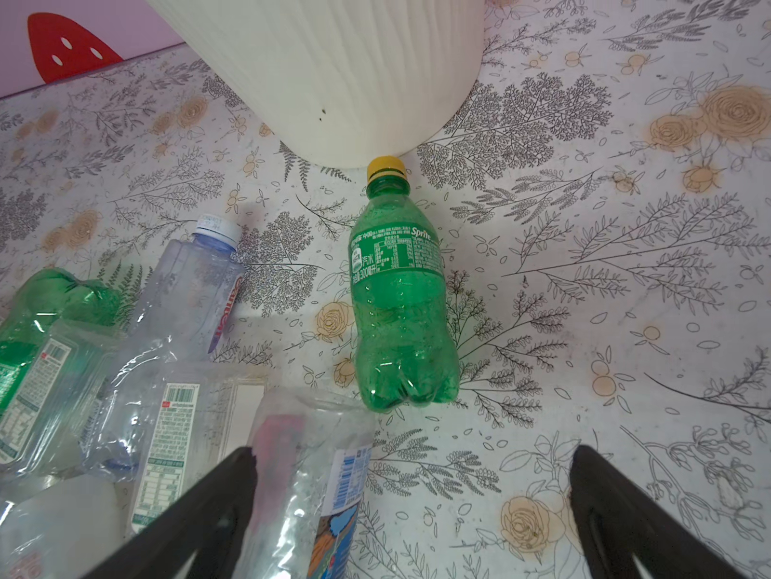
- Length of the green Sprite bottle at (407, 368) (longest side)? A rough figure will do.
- 157 millimeters
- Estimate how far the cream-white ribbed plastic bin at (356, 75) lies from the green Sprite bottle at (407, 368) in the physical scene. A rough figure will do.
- 171 millimeters
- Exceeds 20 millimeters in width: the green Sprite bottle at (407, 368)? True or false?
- True
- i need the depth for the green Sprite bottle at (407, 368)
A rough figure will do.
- 172 millimeters
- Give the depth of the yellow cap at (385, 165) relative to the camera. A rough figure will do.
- 232 millimeters
